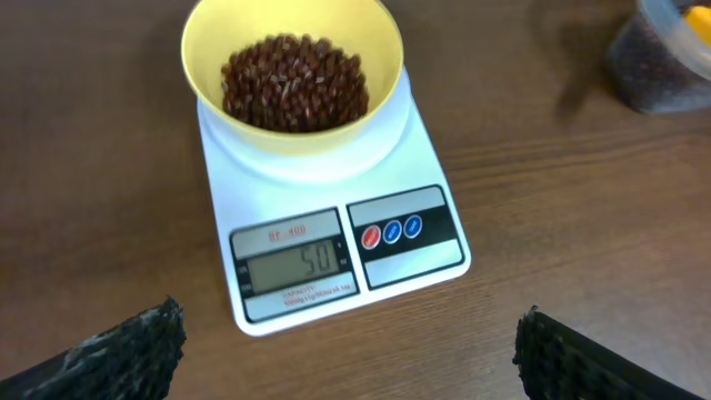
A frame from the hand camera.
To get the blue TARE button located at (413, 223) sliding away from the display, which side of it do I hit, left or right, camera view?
left
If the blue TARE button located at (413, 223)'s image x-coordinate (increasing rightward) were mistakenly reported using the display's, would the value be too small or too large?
too small
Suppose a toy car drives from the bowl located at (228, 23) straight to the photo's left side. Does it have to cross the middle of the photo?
no
